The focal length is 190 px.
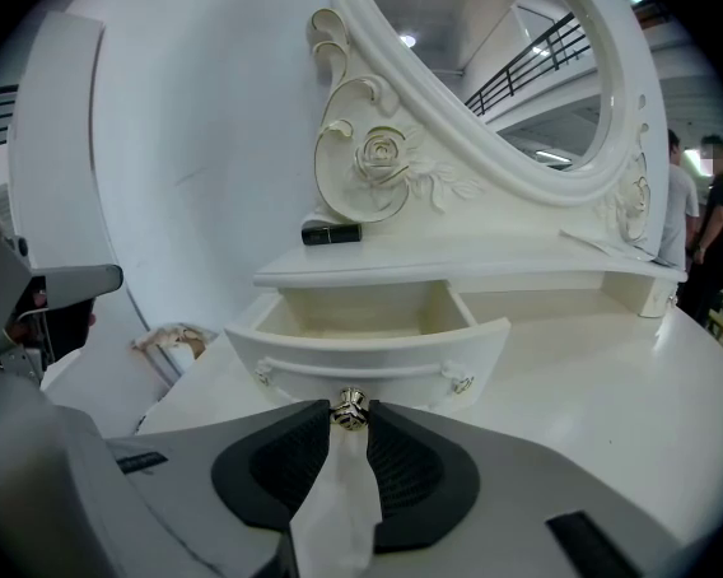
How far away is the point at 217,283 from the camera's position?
1.122 ft

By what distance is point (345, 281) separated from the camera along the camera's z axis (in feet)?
0.439

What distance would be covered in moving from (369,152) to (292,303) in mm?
182

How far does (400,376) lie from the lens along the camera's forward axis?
9.8 cm

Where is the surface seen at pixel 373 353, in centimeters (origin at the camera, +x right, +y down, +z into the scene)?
(0.6, 3.3, 9.5)

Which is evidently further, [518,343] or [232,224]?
[232,224]

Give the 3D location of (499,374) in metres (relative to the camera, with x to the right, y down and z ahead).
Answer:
(0.127, 0.076, 0.146)

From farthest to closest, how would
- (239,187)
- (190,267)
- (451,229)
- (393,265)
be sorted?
(190,267), (239,187), (451,229), (393,265)

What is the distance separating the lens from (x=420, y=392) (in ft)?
0.334

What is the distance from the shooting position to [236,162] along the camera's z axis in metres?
0.246

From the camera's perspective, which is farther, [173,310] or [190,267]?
[173,310]

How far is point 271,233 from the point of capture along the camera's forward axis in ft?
0.967

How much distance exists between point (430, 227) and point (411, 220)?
26 mm

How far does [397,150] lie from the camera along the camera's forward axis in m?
0.182

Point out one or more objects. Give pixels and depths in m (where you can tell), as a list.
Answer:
- dressing table [606,359]
- drawer [369,340]
- carved oval mirror [504,66]
- small dark case [330,233]: 0.221 m

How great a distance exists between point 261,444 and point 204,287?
1.431 ft

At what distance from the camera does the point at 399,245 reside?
7.67 inches

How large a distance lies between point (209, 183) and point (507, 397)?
496 millimetres
